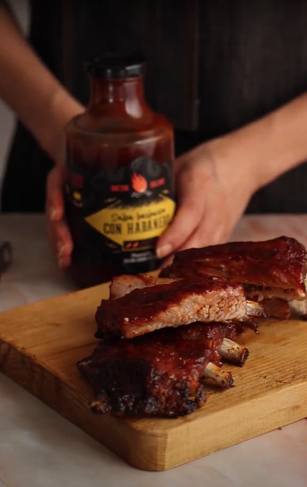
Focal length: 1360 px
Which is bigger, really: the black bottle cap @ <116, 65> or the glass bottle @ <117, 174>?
glass bottle

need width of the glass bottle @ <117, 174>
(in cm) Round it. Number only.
9

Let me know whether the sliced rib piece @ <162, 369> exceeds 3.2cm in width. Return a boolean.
true

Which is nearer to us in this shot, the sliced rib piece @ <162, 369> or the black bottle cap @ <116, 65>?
sliced rib piece

